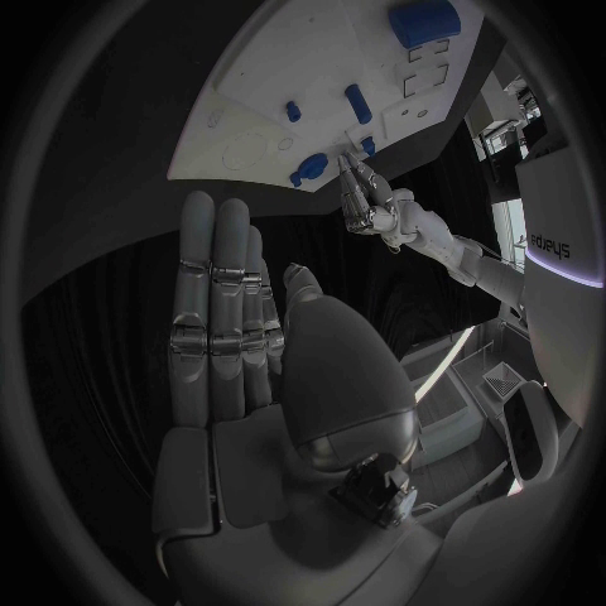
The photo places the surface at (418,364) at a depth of 238.1 cm.
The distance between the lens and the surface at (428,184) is 94.1 cm.
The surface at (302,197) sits 46.9 cm from the camera.
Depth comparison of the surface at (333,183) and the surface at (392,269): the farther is the surface at (392,269).
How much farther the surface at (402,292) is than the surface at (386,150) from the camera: 81.6 cm.
